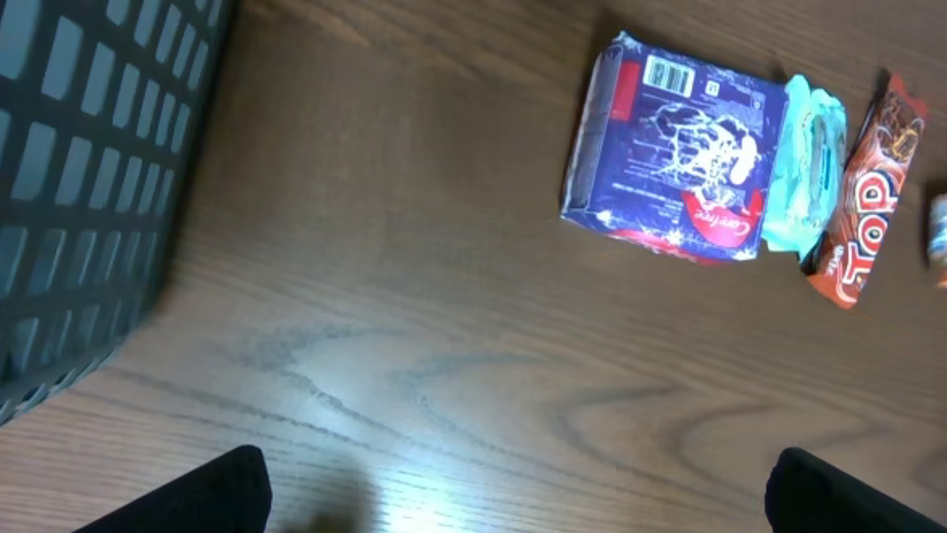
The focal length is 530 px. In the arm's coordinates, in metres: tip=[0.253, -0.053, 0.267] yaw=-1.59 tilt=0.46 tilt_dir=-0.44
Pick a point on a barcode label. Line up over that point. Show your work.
Barcode label: pixel (668, 75)
Going straight down, the gripper lands at: (434, 324)
Offset right in the image ≈ 0.140 m
Offset up in the image ≈ 0.163 m
Image right, in the arm's axes = (cos(yaw), sin(yaw)) = (cos(-1.59), sin(-1.59)) = (-0.019, -1.000)
Image up, in the arm's axes = (-sin(yaw), cos(yaw)) = (1.000, -0.019)
Move = offset right * image right + offset up * image up = 0.140 * (-0.019, -1.000) + 0.163 * (1.000, -0.019) = (0.160, -0.143) m
New position = tip + move = (0.253, -0.053) + (0.160, -0.143) = (0.413, -0.196) m
Distance to move = sqrt(0.160^2 + (-0.143)^2) = 0.215 m
Already lined up (within 0.02 m)? 0.215 >= 0.02, so no
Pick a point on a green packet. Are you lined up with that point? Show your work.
Green packet: pixel (809, 160)
Going straight down, the gripper lands at: (434, 324)
Offset right in the image ≈ 0.258 m
Offset up in the image ≈ 0.119 m
Image right, in the arm's axes = (cos(yaw), sin(yaw)) = (cos(-1.59), sin(-1.59)) = (-0.019, -1.000)
Image up, in the arm's axes = (-sin(yaw), cos(yaw)) = (1.000, -0.019)
Move = offset right * image right + offset up * image up = 0.258 * (-0.019, -1.000) + 0.119 * (1.000, -0.019) = (0.114, -0.260) m
New position = tip + move = (0.253, -0.053) + (0.114, -0.260) = (0.367, -0.313) m
Distance to move = sqrt(0.114^2 + (-0.260)^2) = 0.284 m
Lined up (within 0.02 m)? 0.284 >= 0.02, so no
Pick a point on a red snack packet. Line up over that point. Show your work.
Red snack packet: pixel (844, 252)
Going straight down, the gripper lands at: (434, 324)
Offset right in the image ≈ 0.309 m
Offset up in the image ≈ 0.056 m
Image right, in the arm's axes = (cos(yaw), sin(yaw)) = (cos(-1.59), sin(-1.59)) = (-0.019, -1.000)
Image up, in the arm's axes = (-sin(yaw), cos(yaw)) = (1.000, -0.019)
Move = offset right * image right + offset up * image up = 0.309 * (-0.019, -1.000) + 0.056 * (1.000, -0.019) = (0.050, -0.310) m
New position = tip + move = (0.253, -0.053) + (0.050, -0.310) = (0.303, -0.363) m
Distance to move = sqrt(0.050^2 + (-0.310)^2) = 0.314 m
Already lined up (within 0.02 m)? 0.314 >= 0.02, so no
